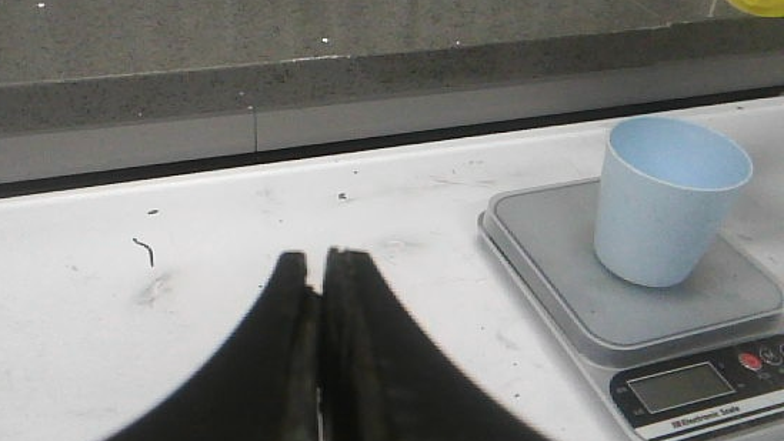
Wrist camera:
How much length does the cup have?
10.1 cm
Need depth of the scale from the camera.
41.7 cm
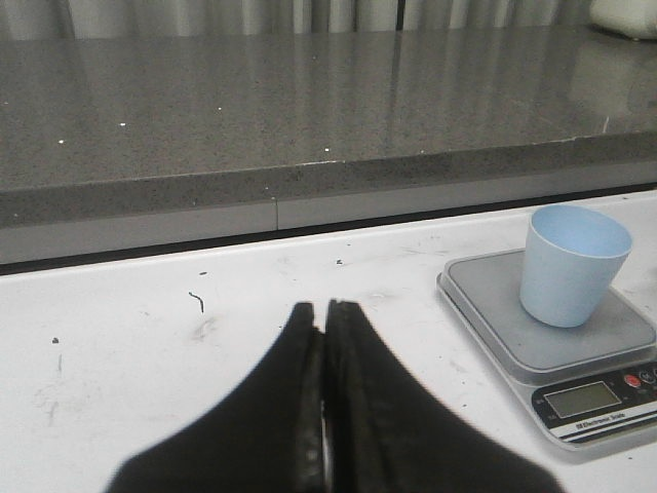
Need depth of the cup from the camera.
37.2 cm
